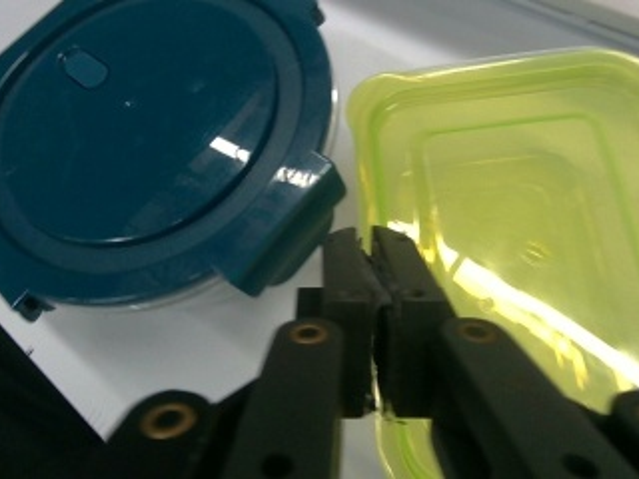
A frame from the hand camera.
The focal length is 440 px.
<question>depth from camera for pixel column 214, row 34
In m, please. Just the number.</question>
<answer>0.162</answer>
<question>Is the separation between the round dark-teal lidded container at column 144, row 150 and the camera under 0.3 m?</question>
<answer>Yes.</answer>
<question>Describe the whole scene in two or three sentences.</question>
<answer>A round container with a dark teal clip-on lid sits on a white surface at the left, beside a translucent yellow-green rectangular plastic item at the right. The black jaws of a gripper reach in from the bottom, and bright reflections shine on the plastic.</answer>
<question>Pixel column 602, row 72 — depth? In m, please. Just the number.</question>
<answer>0.154</answer>
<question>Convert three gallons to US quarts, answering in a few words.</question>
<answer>12 US quarts</answer>
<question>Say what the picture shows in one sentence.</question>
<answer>The picture shows a black gripper above a white surface holding a round teal-lidded container and a translucent yellow-green rectangular plastic item.</answer>
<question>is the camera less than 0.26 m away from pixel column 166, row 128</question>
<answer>Yes.</answer>
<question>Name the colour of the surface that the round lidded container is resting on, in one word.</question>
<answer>White</answer>
